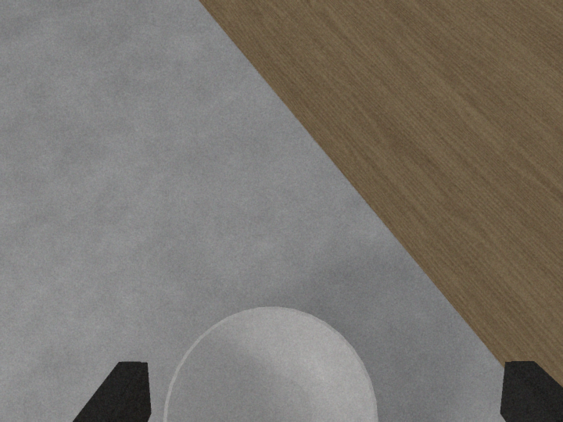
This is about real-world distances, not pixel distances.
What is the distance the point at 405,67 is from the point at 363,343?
129.3 cm

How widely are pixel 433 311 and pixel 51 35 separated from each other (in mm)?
642

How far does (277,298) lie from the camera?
19.71 inches

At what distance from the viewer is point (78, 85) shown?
644 millimetres

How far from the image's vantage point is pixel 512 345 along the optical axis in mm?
1168

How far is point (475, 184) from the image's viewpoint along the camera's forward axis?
136.5cm

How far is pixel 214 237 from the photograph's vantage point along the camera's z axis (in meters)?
0.54

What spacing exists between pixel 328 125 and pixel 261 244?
101.7 centimetres

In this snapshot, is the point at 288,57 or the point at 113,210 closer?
the point at 113,210

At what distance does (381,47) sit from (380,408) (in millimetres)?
1404

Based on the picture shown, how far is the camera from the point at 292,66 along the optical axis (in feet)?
5.23

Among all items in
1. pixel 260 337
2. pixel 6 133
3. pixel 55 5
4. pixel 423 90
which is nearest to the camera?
pixel 260 337

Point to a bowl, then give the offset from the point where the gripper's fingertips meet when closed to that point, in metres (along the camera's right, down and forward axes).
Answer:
[270,373], offset (-0.023, 0.110, 0.331)

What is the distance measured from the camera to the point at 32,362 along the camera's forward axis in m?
0.48

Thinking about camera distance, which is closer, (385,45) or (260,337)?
(260,337)

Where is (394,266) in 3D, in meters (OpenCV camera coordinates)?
(0.122, 0.060, 0.509)

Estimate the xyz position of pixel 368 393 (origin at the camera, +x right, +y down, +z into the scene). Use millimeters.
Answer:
(75, 156, 404)

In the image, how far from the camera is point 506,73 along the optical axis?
5.037 ft
